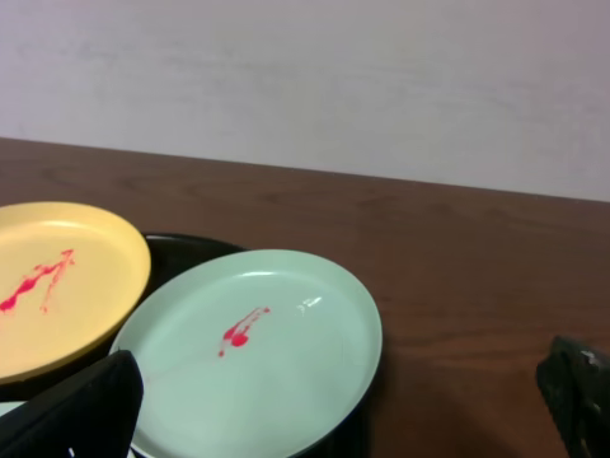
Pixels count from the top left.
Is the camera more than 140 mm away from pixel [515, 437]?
Yes
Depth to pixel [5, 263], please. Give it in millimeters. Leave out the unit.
357
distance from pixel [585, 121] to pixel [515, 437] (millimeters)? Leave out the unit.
474
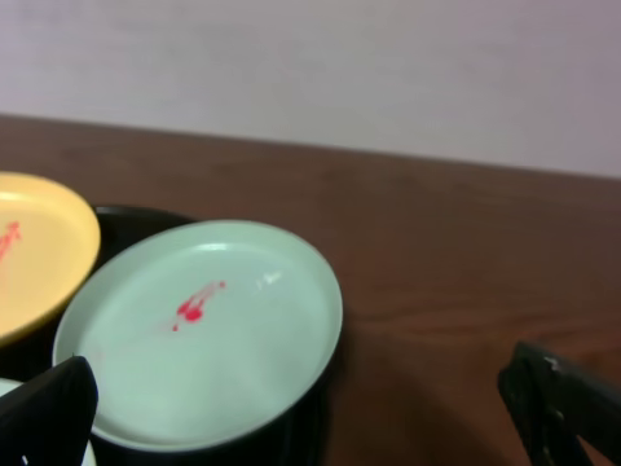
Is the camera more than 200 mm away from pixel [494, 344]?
Yes
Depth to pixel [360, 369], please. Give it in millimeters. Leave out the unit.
286
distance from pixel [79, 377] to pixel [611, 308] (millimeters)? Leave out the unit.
414
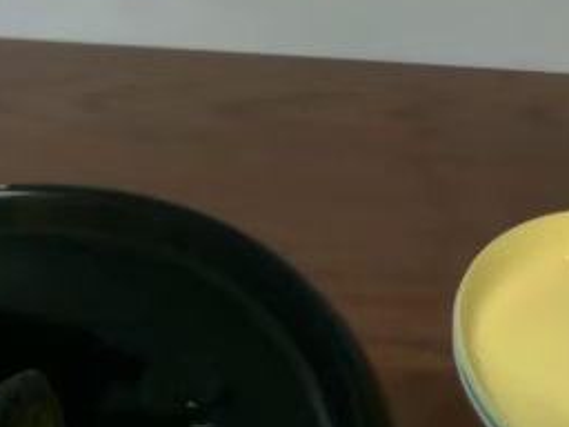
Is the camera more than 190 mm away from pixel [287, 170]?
Yes
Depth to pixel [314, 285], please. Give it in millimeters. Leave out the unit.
373
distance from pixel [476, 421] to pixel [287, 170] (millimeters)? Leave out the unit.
217
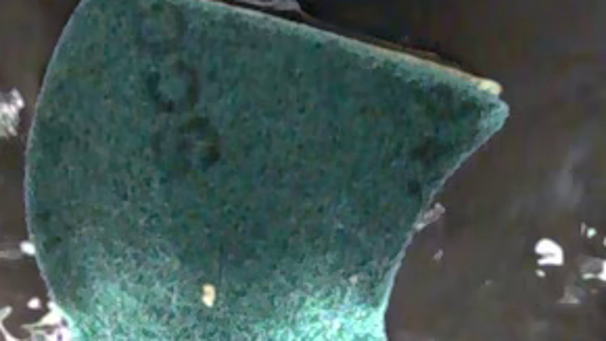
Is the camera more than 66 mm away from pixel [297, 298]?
Yes
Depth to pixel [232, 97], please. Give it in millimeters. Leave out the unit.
99
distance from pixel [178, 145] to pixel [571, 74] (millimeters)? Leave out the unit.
80
